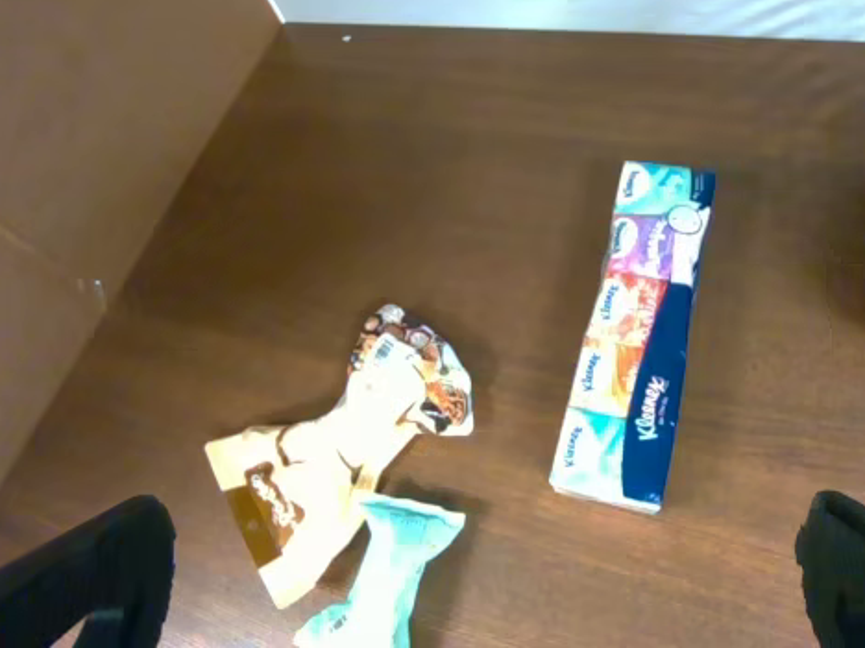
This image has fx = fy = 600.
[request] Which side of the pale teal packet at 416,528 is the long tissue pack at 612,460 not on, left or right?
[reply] Left
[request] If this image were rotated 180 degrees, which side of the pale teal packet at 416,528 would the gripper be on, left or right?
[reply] Left
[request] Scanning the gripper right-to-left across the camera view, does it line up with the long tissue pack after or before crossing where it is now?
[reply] Before
